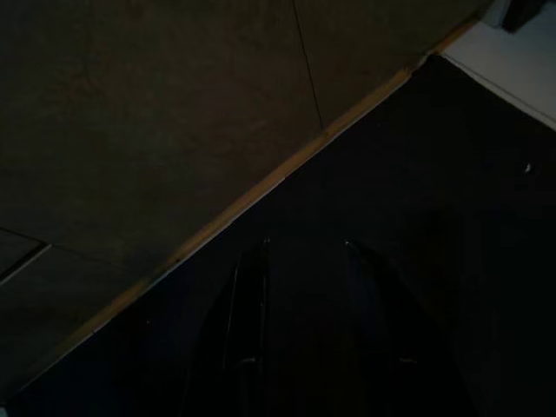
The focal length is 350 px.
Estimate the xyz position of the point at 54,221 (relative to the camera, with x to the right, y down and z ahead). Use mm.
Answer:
(-329, 30, 518)

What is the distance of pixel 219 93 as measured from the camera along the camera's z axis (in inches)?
21.06

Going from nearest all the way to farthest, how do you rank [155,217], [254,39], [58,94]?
1. [58,94]
2. [254,39]
3. [155,217]

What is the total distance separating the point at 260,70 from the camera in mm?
551

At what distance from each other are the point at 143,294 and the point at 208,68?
1.671 feet

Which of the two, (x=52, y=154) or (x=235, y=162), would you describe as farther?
(x=235, y=162)

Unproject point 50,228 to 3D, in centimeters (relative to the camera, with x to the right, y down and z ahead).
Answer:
(-33.9, 4.2, 52.5)

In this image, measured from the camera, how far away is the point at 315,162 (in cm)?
80.2

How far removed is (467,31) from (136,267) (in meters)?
0.959

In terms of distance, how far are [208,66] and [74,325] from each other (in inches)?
24.84

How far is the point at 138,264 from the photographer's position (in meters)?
0.741

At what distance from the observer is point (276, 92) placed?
23.91 inches

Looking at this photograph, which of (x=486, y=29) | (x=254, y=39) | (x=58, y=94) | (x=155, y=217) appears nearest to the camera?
(x=58, y=94)

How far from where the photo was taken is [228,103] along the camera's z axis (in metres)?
0.563

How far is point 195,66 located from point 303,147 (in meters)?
0.375

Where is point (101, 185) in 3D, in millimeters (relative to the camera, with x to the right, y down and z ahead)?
(-261, -23, 522)

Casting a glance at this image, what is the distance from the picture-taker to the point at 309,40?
56.4 centimetres

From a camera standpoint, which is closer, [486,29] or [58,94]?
[58,94]

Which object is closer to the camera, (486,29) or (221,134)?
(221,134)

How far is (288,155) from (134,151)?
1.195 feet

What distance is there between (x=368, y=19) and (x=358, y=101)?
0.713ft

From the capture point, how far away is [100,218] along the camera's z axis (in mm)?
571

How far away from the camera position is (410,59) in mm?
809
